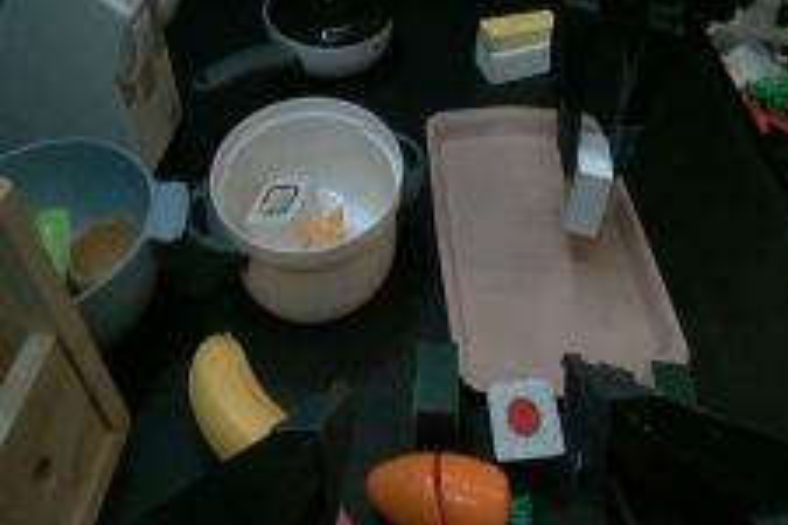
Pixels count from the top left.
The z-distance from the camera to the banana is 29.8 centimeters.
Of the pair the orange vegetable at pixel [446, 502] and the pot at pixel [348, 152], the one farther out is the pot.
The pink tray sits 40.5 centimeters from the camera.
The estimated width of the pot at pixel [348, 152] is 12.8 centimeters.
